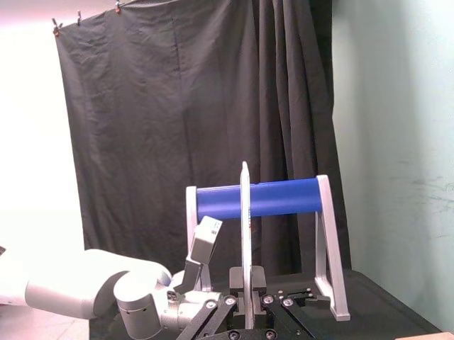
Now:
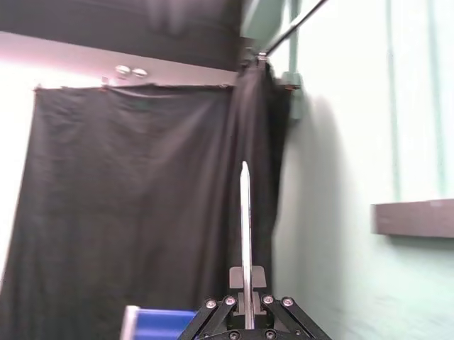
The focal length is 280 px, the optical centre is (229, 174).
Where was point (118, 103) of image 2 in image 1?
[136, 21]
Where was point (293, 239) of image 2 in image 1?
[354, 126]
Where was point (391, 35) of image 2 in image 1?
out of view
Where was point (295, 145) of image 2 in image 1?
[343, 17]
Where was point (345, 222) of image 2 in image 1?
[421, 77]
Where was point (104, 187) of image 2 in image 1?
[145, 112]
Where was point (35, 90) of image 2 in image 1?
[54, 31]
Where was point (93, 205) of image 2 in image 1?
[139, 133]
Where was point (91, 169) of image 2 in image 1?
[128, 98]
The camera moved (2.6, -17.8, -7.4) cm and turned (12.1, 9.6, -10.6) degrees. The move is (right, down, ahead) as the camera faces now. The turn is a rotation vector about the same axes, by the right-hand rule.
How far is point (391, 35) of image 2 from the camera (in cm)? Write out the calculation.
Match in image 1: out of view, so can't triangulate
Depth by eye ~ 86.0 cm
